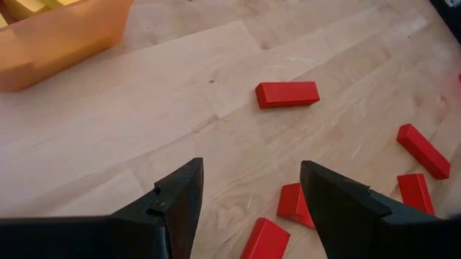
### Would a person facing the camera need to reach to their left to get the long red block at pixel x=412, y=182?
yes

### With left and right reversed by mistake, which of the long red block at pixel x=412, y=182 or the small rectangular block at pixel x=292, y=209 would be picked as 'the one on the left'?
the long red block

